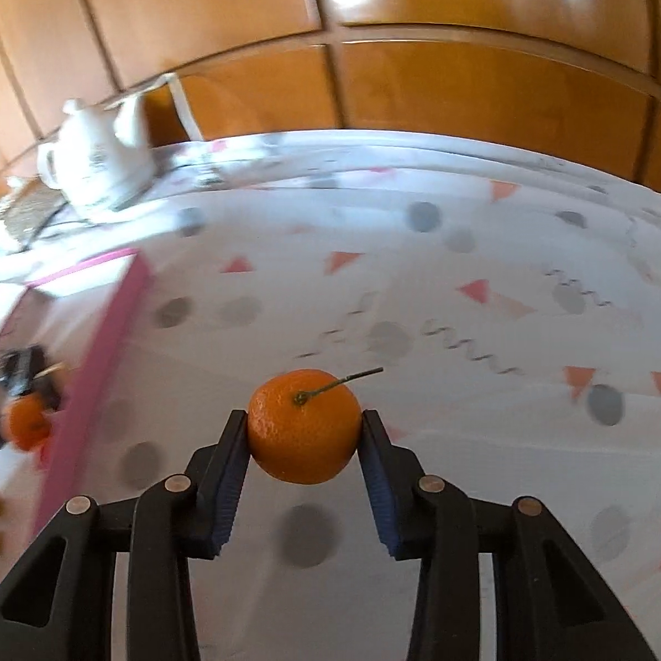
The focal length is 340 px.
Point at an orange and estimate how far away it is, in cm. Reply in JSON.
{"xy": [299, 442], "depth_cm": 9.8}
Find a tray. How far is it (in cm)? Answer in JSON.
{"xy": [78, 310], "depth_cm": 27.7}
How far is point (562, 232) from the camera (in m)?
0.210
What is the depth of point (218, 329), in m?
0.227
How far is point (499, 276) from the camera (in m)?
0.216
